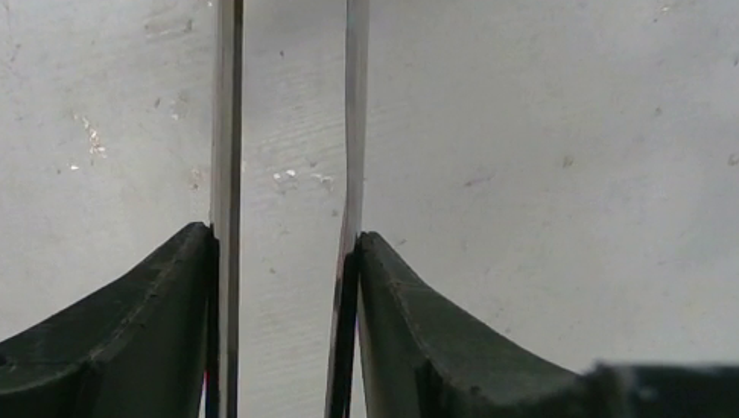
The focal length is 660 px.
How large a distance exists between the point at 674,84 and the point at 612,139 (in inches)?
1.35

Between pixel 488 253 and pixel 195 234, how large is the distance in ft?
0.668

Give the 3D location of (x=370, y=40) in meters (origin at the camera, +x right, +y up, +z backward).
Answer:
(0.000, 0.068, -0.264)

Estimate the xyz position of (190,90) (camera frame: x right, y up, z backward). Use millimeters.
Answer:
(-73, 48, -260)

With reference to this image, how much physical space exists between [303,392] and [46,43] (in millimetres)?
202

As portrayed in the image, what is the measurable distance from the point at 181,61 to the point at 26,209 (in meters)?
0.094

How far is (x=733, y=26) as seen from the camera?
286mm

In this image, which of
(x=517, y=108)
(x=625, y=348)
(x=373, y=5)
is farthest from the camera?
(x=625, y=348)

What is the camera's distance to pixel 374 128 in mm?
280

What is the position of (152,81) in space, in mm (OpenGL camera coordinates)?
(-88, 51, -257)

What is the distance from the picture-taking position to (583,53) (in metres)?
0.281

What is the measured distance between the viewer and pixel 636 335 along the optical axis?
0.346 metres

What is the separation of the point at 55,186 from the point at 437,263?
0.173 meters

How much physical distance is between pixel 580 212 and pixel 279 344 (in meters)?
0.153

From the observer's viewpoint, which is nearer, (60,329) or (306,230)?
(60,329)

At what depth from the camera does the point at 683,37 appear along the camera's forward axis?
28.4 centimetres

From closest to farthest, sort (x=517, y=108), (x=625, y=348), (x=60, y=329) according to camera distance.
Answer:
(x=60, y=329) < (x=517, y=108) < (x=625, y=348)

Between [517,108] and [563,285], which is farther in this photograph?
[563,285]

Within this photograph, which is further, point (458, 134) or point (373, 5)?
point (458, 134)

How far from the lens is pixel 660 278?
0.334m

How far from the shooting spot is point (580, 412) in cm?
3.6

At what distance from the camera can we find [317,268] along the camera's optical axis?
30.3 cm

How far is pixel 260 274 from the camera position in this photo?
0.985ft
